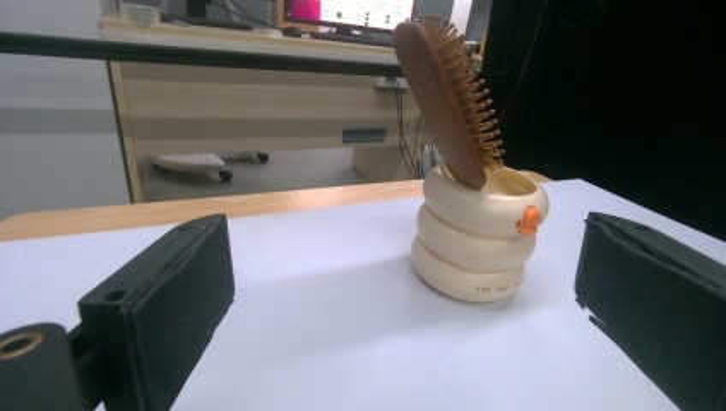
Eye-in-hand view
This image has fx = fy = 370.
[request] Which is nearest the camera out of point (543, 59) and point (327, 310)?
[reply] point (327, 310)
[request] what's the real distance point (543, 59) to point (459, 209)
Answer in centimeters. Roughly is fine. Just the number.
[reply] 135
[request] From this vantage point, how far off is point (358, 98) (centimeters)? Roughly is fine. Just the number.
[reply] 154
